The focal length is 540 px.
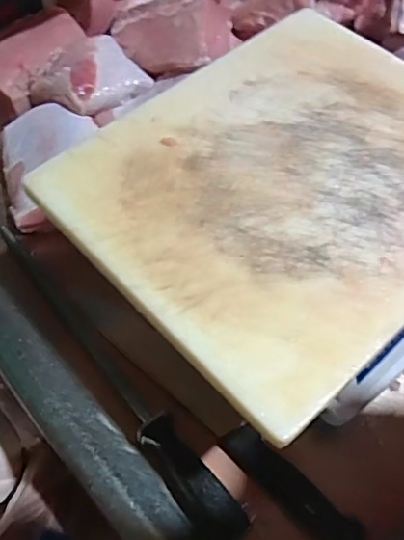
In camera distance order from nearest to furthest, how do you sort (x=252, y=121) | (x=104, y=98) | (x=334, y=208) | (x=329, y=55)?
(x=334, y=208) → (x=252, y=121) → (x=329, y=55) → (x=104, y=98)

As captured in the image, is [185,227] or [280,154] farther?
[280,154]

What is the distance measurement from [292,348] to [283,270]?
2.58 inches

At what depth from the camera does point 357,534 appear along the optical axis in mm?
470

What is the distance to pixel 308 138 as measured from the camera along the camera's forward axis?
0.502 metres

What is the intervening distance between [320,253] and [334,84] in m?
0.202

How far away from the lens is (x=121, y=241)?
0.429m

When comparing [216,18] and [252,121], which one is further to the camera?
[216,18]

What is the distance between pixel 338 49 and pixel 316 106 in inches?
3.62

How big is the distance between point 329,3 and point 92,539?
797 millimetres

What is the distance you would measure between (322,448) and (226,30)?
54.8 cm

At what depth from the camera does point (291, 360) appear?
1.248ft

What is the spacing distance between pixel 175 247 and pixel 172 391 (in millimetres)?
183

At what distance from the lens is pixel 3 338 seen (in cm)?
53.8

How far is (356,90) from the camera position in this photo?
53.6 centimetres

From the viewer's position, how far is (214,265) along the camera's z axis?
41.8 cm

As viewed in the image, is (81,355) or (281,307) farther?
(81,355)

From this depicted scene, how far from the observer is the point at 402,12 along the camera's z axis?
787 millimetres

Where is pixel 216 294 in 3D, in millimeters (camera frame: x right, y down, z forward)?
(9, 18, 405)

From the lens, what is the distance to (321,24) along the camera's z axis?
0.590 meters

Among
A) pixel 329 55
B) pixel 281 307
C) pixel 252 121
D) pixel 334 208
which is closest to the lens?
pixel 281 307

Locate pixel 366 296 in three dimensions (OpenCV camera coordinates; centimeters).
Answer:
(12.0, 2.0, 41.2)

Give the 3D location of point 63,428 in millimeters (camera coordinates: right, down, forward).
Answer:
(-130, 147, 500)
